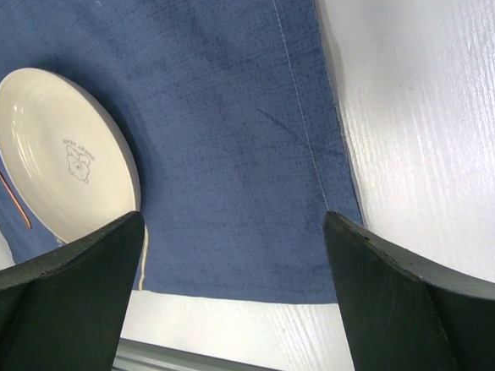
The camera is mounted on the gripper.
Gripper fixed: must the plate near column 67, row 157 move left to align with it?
No.
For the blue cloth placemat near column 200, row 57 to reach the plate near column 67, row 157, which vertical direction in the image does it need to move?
Down.
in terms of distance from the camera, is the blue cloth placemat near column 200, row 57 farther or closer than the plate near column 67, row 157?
Closer.
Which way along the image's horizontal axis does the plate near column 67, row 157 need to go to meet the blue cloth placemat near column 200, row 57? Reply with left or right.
Right.
